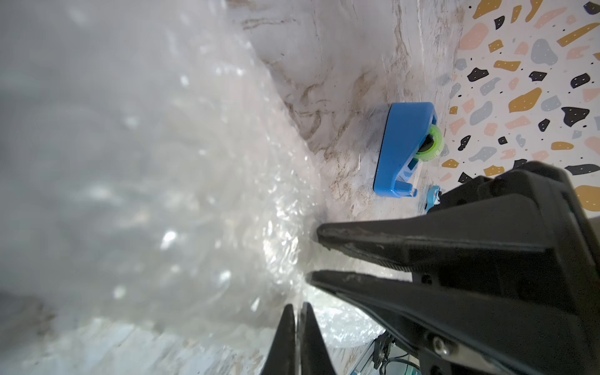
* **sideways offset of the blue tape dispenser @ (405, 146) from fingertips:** right 14.0 cm
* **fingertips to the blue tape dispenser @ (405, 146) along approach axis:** 20.4 cm
